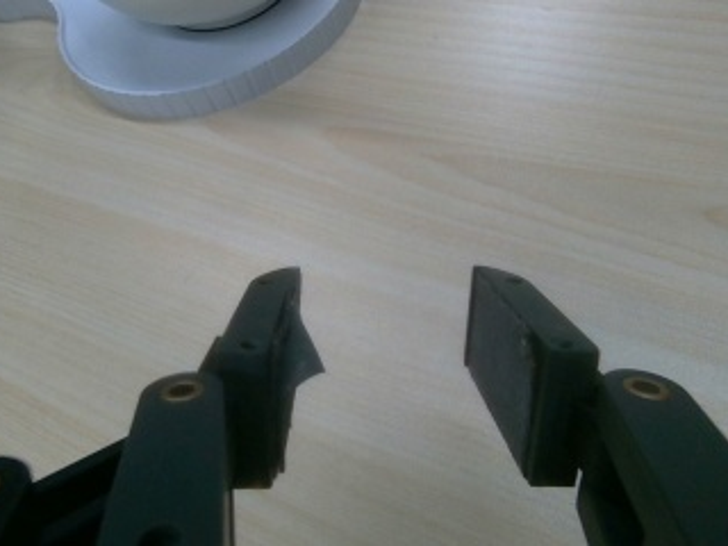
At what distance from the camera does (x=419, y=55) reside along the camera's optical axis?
0.222 m

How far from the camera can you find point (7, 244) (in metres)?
0.215

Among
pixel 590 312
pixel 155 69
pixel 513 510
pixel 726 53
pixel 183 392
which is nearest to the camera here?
pixel 183 392

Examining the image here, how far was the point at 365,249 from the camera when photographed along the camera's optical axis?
185 millimetres

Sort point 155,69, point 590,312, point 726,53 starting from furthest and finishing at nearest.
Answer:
point 155,69 > point 726,53 > point 590,312

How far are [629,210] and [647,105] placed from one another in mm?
48

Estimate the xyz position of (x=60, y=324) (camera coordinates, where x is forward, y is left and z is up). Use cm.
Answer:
(19.2, 12.2, -2.1)

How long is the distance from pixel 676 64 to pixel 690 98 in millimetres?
18

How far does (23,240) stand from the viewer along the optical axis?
21.4 cm

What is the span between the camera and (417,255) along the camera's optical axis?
18.1cm

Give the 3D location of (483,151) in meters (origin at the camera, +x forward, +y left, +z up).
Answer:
(0.195, -0.046, 0.048)

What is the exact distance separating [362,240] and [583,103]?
0.336 ft

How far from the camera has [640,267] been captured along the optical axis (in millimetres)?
167

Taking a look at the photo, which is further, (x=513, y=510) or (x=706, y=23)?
(x=706, y=23)

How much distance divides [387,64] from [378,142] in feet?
0.144

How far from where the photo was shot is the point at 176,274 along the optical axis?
0.193 m

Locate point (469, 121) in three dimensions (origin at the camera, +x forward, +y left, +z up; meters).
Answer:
(0.202, -0.043, 0.061)

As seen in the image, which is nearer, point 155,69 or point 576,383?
point 576,383

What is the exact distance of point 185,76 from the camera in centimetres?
22.4

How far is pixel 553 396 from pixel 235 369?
0.155 feet

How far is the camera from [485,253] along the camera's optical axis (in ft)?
0.582

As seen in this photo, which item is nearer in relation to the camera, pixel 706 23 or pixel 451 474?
pixel 451 474

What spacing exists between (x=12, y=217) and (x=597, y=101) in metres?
0.259
